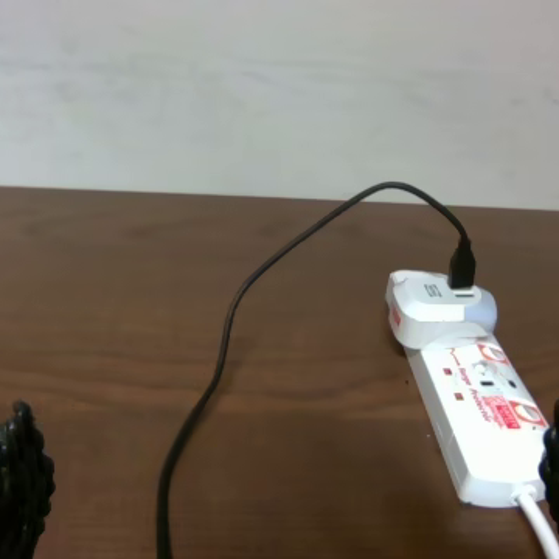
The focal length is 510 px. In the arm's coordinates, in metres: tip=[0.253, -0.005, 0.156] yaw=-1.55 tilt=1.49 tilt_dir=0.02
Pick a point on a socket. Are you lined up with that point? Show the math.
Socket: at (488, 412)
Spot straight below the gripper: below the image
Gap right in the image ~ 0.118 m
Gap up in the image ~ 0.149 m
Image right, in the arm's axes = (cos(yaw), sin(yaw)) = (cos(-1.55), sin(-1.55)) = (0.021, -1.000)
Image up, in the arm's axes = (-sin(yaw), cos(yaw)) = (1.000, 0.021)
Move = gap right * image right + gap up * image up = 0.118 * (0.021, -1.000) + 0.149 * (1.000, 0.021) = (0.151, -0.115) m
Target = tip + move = (0.253, -0.005) + (0.151, -0.115) = (0.404, -0.120) m
Distance to move = sqrt(0.151**2 + (-0.115)**2) = 0.190 m
Lined up (within 0.02 m)? 0.190 >= 0.02, so no
